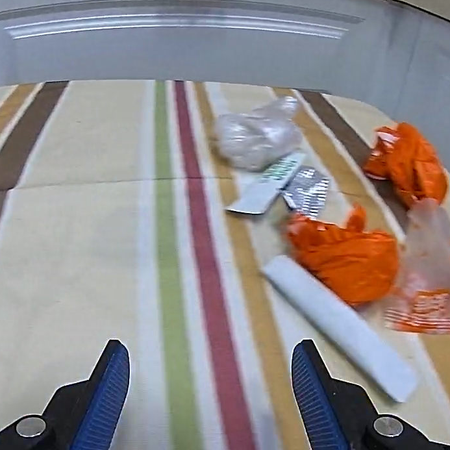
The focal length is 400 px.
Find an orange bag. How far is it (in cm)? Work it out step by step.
Position in the image: (352, 261)
Edges: (320, 279), (364, 226)
Size in the image = √((364 − 320)² + (279 − 226)²) = 69 px
True size ≈ 3.4 cm
Distance from the camera = focal length × true size / size in the image = 400 × 3.4 / 69 = 19.7 cm
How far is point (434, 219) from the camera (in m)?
0.182
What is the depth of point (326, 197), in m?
0.269
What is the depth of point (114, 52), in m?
0.587
